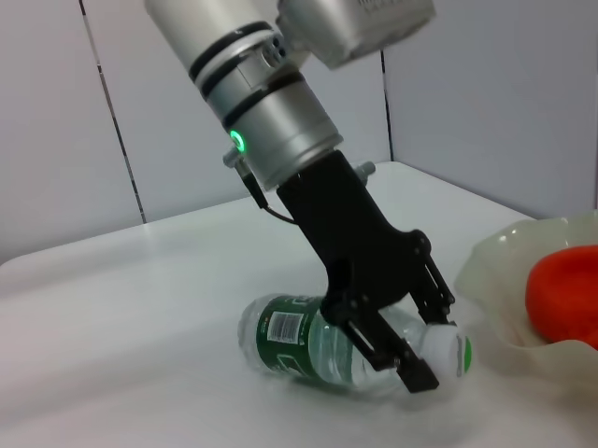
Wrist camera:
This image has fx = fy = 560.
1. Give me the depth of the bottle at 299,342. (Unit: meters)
0.388 m
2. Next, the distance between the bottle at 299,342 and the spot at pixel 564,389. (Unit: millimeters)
181 mm
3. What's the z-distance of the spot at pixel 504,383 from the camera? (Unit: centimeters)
39.8 cm
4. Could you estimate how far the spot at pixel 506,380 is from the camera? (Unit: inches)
15.8 in
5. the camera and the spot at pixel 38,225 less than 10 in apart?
no
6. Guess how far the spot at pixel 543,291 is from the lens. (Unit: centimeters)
41.0 cm
